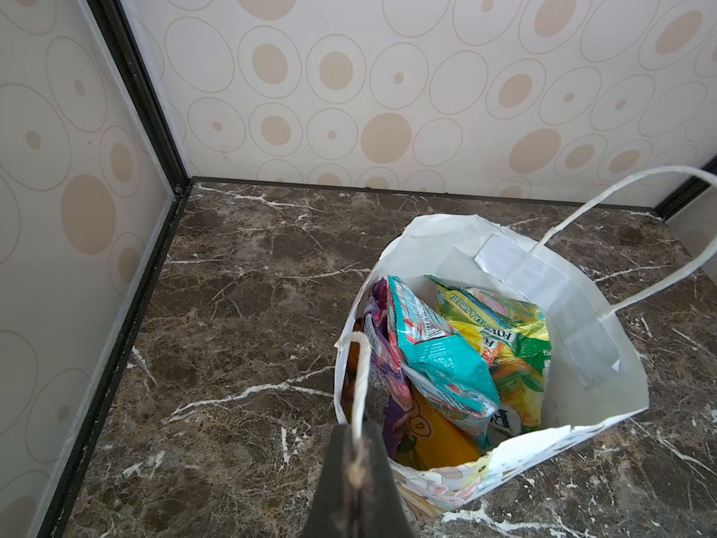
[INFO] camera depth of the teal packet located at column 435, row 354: 9.4 in.
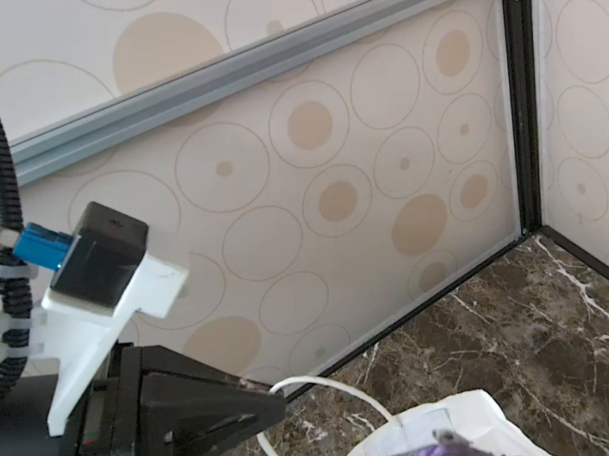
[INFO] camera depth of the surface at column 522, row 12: 25.1 in.
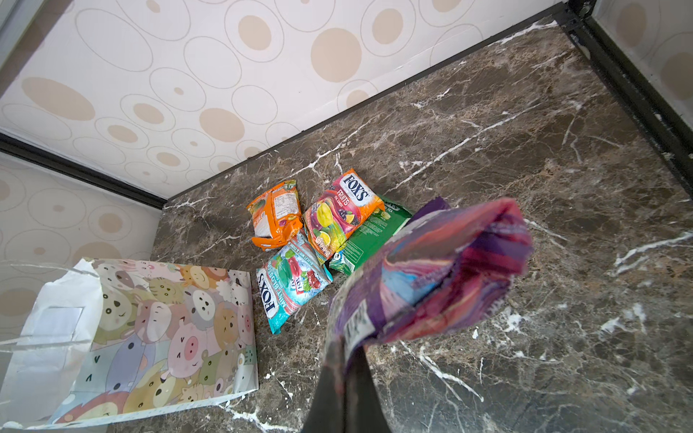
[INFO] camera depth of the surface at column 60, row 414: 8.8 in.
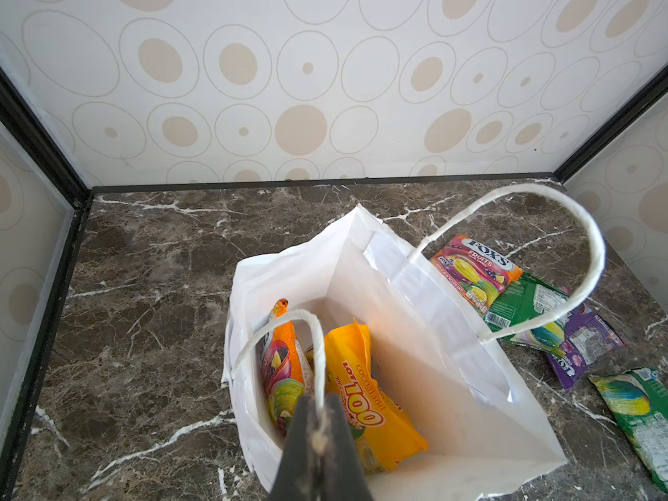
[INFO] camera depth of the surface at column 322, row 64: 18.4 in.
